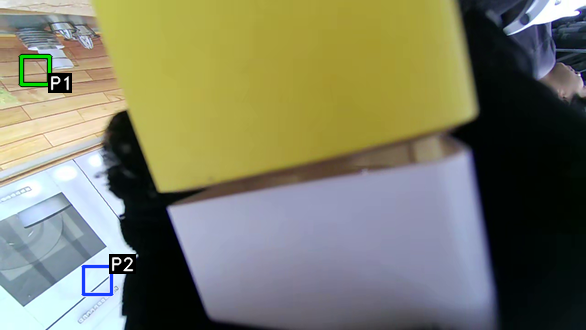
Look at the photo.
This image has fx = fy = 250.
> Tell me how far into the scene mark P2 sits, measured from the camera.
Approximately 42.1 centimetres
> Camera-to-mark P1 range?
Approximately 45.6 centimetres
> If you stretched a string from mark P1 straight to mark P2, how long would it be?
Approximately 40.0 centimetres
